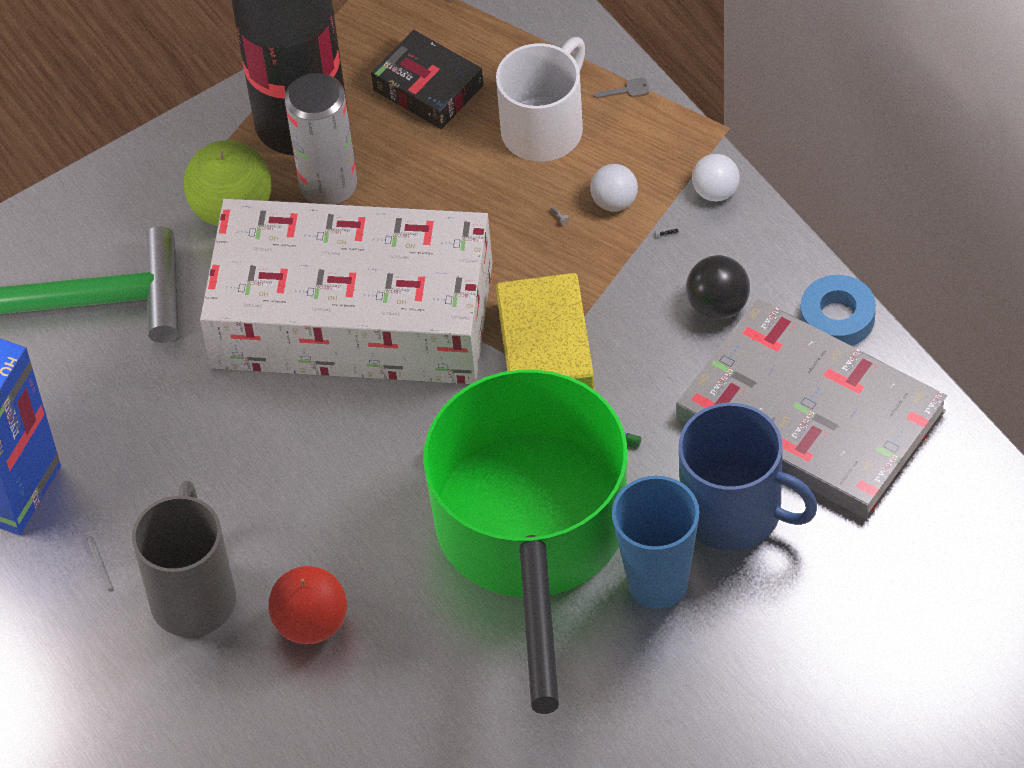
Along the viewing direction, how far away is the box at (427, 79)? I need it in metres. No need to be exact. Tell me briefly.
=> Close to 3.2 meters.
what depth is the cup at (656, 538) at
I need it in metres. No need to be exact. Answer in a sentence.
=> I'd say 2.9 meters.
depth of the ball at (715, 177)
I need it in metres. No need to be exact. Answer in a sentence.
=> It's roughly 3.1 meters from the lens.
